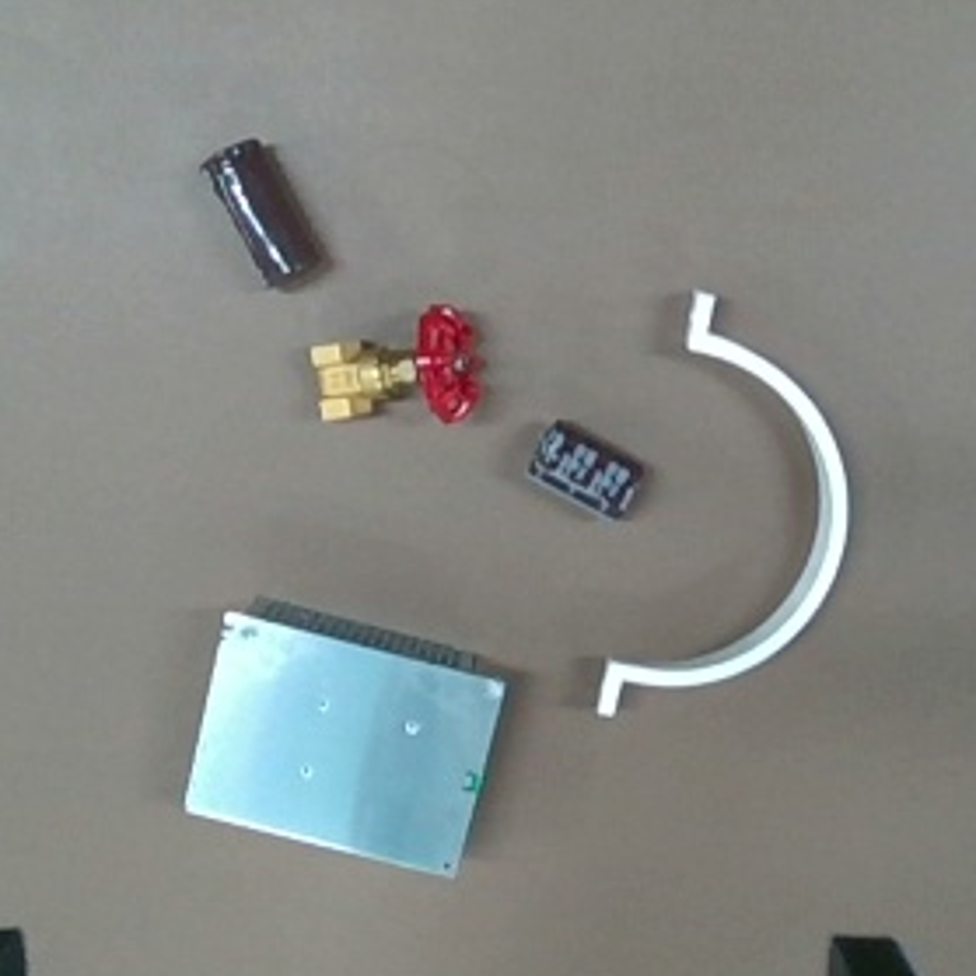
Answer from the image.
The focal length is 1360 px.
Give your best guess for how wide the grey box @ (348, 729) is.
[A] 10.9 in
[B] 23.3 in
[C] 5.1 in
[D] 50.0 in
C

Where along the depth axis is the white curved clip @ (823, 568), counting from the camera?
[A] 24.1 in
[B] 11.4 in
A

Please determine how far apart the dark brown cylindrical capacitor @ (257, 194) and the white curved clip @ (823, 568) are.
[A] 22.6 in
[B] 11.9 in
B

